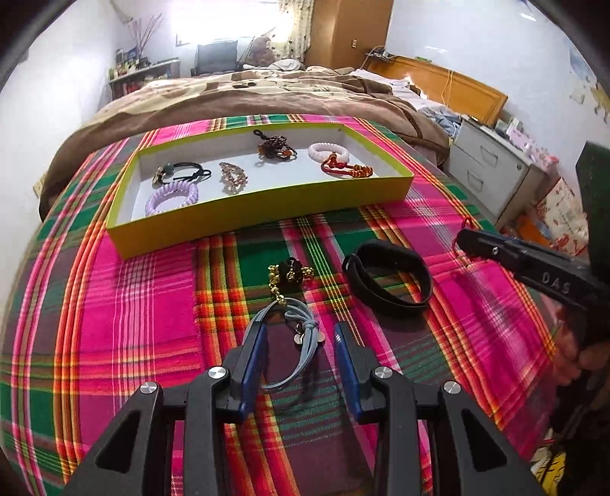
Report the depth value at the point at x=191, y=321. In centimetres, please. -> 12.6 cm
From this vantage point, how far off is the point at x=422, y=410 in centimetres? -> 6.3 cm
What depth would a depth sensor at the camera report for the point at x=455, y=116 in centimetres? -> 90.7 cm
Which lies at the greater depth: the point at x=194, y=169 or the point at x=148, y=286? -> The point at x=194, y=169
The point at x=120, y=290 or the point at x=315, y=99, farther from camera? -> The point at x=315, y=99
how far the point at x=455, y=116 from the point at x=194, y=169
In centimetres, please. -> 140.9 cm
